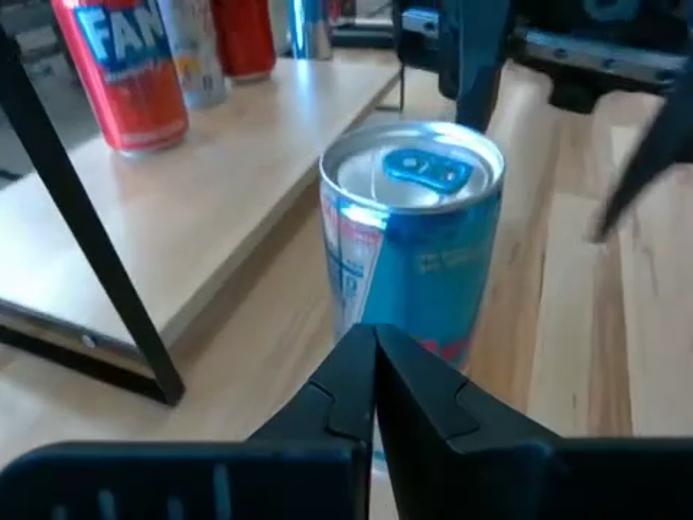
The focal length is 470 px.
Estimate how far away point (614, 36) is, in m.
0.182
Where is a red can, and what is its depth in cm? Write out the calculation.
Position in the image: (113, 29)
Opposite edges: (82, 81), (169, 55)
Size in the image = sqrt((169 - 82)^2 + (81 - 55)^2) = 91 px
Real size ≈ 6.3 cm
Depth = focal length * real size / size in the image = 470 * 6.3 / 91 = 32.5 cm
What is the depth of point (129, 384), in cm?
24.0
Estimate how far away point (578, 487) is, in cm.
3.6
